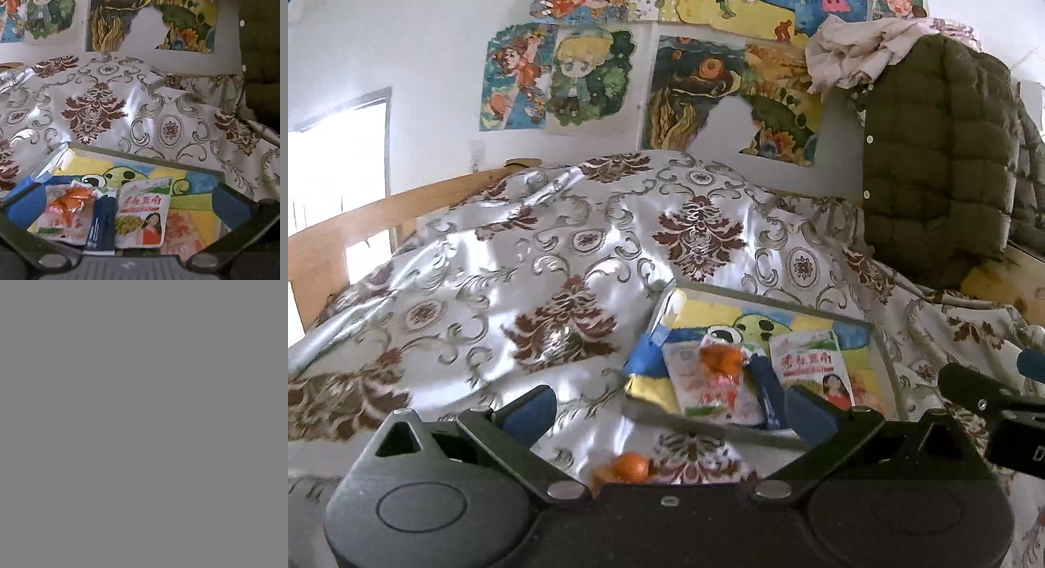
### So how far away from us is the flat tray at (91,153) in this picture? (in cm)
56.3

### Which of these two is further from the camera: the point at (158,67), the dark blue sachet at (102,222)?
point at (158,67)

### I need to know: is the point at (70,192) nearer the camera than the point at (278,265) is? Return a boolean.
False

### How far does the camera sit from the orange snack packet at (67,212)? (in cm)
39.5

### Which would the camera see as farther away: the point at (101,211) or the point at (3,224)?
point at (101,211)

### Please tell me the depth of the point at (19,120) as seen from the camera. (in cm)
58.7

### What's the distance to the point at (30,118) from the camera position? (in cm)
59.5

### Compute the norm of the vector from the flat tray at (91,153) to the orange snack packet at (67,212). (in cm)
19.1

